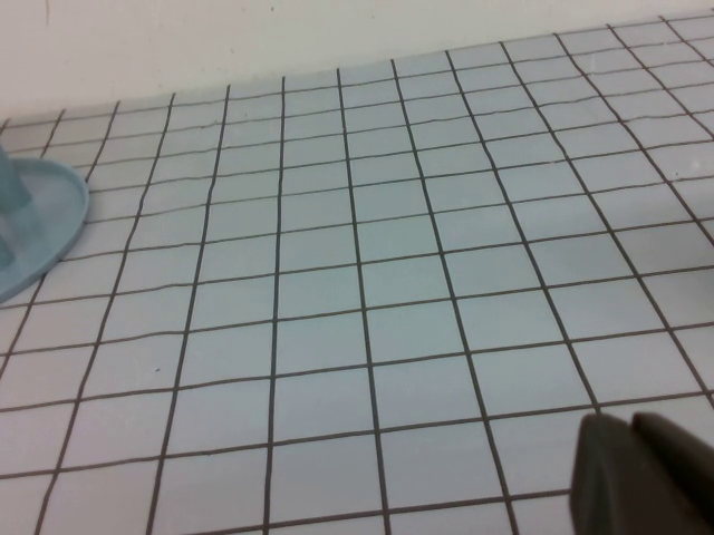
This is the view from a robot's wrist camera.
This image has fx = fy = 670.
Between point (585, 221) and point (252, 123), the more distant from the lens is point (252, 123).
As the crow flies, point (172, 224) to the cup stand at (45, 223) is 3.0 inches.
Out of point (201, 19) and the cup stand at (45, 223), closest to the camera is the cup stand at (45, 223).
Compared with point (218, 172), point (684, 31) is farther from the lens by 3.6 inches.
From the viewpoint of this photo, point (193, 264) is 14.5 inches away.
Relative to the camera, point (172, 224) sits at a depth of 15.6 inches.
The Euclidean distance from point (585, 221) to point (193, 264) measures 8.4 inches.
